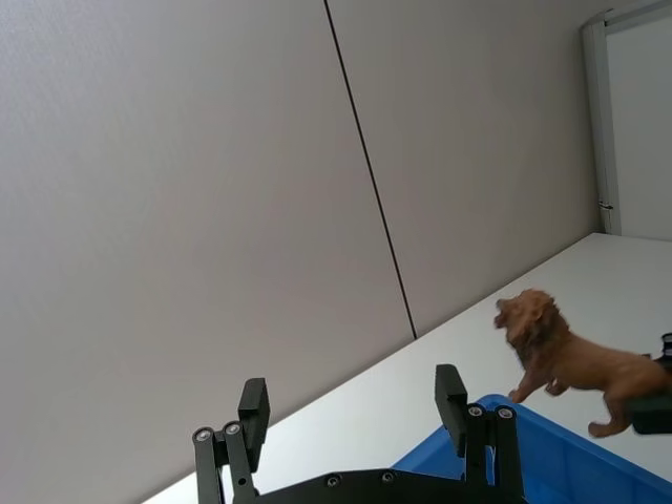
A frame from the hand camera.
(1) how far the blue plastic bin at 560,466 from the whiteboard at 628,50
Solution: 592 millimetres
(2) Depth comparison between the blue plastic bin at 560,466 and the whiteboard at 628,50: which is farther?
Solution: the whiteboard
